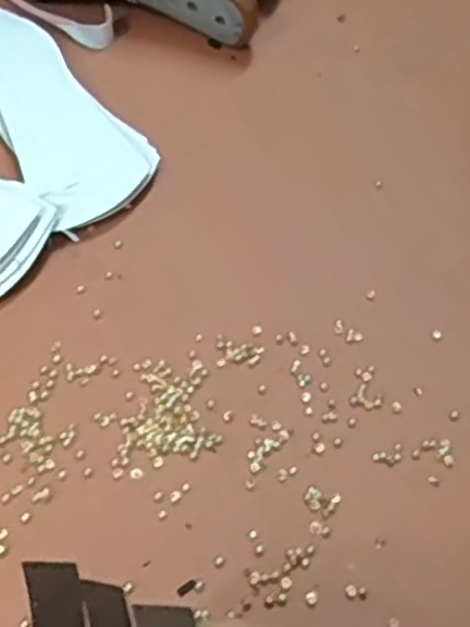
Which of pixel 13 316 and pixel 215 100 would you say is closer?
pixel 13 316

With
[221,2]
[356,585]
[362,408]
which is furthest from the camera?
[221,2]

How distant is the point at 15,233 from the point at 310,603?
0.788ft

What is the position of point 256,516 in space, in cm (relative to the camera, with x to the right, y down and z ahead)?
(1.0, 9.3, 38.4)

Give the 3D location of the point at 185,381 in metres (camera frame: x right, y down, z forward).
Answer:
(-0.025, 0.033, 0.415)

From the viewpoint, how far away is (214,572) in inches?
14.68

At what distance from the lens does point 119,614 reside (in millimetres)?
286

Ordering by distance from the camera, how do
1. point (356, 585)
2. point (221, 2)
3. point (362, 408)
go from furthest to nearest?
point (221, 2) > point (362, 408) > point (356, 585)

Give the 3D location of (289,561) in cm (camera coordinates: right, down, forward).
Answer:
(2.5, 11.0, 37.4)

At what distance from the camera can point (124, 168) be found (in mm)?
467

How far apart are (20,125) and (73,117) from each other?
33 millimetres

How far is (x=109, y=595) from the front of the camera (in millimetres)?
286

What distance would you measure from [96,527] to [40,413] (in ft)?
0.21

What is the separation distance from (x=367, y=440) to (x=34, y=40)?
33.4 cm

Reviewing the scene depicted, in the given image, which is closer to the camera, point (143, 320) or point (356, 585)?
point (356, 585)

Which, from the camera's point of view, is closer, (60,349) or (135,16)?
(60,349)

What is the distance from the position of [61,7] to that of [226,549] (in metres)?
0.39

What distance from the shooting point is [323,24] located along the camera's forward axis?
0.56m

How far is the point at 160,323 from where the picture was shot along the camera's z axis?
0.43 metres

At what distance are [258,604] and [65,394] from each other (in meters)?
0.14

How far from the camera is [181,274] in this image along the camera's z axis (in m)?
0.46

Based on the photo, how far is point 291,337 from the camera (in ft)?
1.41

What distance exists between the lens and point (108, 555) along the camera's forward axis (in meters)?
0.38
